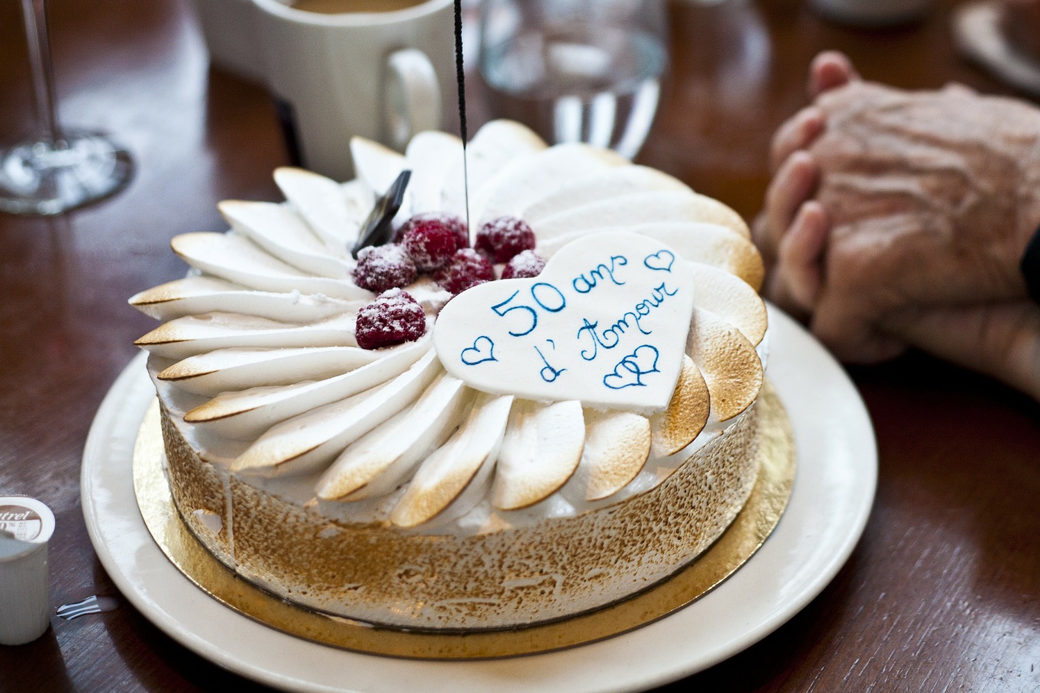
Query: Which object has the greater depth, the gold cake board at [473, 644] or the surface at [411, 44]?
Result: the surface at [411, 44]
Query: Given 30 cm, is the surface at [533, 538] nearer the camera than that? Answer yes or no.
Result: no
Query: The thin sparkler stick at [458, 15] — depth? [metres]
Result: 0.602 m
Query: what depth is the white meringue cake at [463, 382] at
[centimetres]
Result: 58.3 cm
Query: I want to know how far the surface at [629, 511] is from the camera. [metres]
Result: 0.572 m
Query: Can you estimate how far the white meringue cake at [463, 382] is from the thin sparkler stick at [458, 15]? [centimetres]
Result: 12.4 cm
